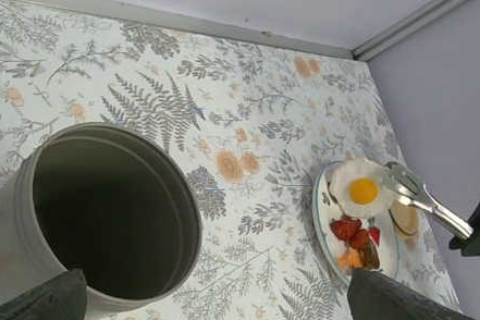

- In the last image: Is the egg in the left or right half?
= right
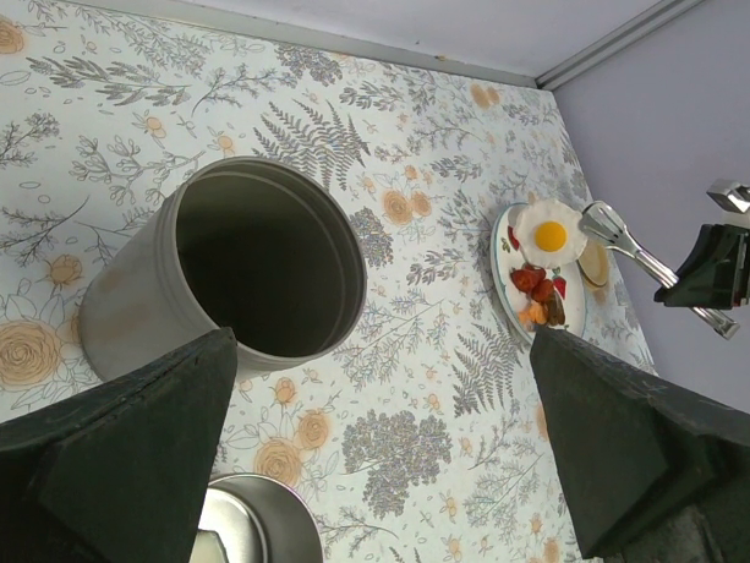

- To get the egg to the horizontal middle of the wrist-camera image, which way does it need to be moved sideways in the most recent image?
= left
